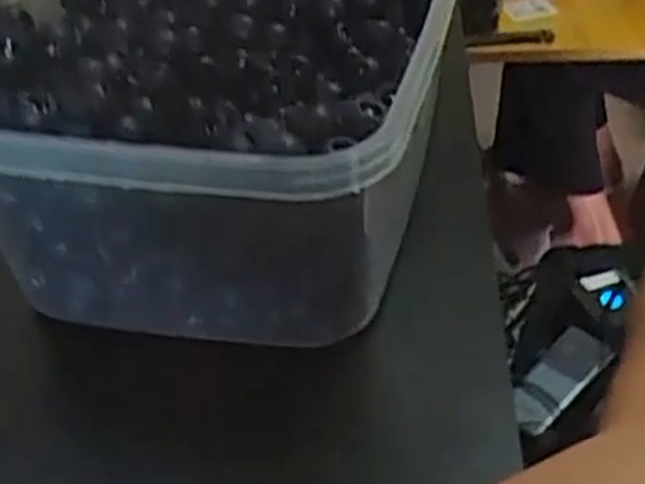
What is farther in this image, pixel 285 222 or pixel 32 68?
pixel 32 68

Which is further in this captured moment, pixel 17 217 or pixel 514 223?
pixel 514 223

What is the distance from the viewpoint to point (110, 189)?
0.29 m

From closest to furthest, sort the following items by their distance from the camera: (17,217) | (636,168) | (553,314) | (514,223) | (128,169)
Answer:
(128,169), (17,217), (553,314), (514,223), (636,168)

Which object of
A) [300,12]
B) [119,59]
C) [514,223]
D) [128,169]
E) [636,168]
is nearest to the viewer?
[128,169]

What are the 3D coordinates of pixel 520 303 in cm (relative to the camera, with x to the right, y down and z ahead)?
(19.9, 6.2, 92.3)

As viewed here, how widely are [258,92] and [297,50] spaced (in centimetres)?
2.6

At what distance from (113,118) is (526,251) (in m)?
1.14

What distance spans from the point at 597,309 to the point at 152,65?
0.63 metres

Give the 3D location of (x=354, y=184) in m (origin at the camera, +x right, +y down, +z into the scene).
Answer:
(0.010, -0.017, 0.282)

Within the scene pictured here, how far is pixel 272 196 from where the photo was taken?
11.08 inches

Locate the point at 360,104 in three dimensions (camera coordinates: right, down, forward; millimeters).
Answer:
(13, -44, 305)

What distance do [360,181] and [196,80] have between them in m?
0.12

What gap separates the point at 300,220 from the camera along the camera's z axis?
291mm

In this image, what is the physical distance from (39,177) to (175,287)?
61mm

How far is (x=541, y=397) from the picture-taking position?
791 millimetres

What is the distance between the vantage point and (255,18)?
392mm

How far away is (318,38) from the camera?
393mm

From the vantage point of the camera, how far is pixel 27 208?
0.32 meters

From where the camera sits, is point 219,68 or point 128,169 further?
point 219,68

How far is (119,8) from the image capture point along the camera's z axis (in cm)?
39.7

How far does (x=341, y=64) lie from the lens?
0.39 m

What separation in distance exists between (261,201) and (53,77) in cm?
9.9
